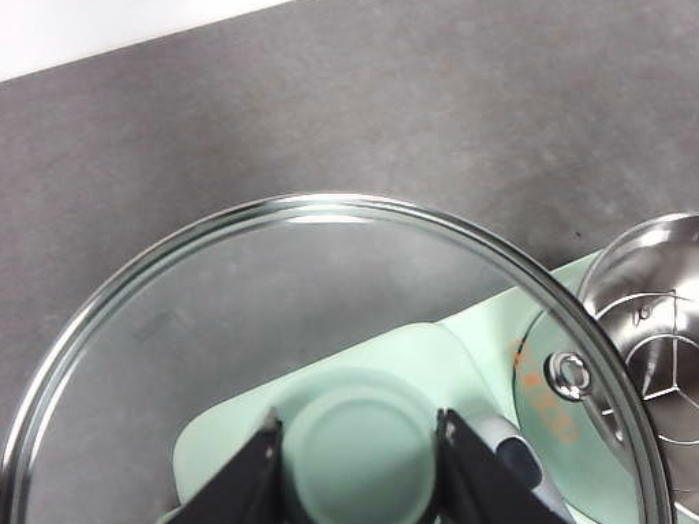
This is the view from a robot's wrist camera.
> For the spot at pixel [357, 437] and the spot at pixel [306, 306], which is farther from the camera?
the spot at pixel [306, 306]
> For the spot at pixel [101, 143] and the spot at pixel [407, 405], which is farther from the camera?
the spot at pixel [101, 143]
> Calculate the distance from the spot at pixel [101, 143] to the spot at pixel [306, 306]. No need to be exact. Write numbers in words.
twenty centimetres
> Estimate the distance between the camera and the spot at pixel [590, 184]. No need to be exact. Write numbers in words.
forty-nine centimetres
> please estimate depth for the spot at pixel [78, 111]
No need to be exact. Write numbers in words.
forty-eight centimetres
> What is the distance between the camera and the spot at pixel [97, 216]? No need to be exact. Write numbers in words.
forty-five centimetres
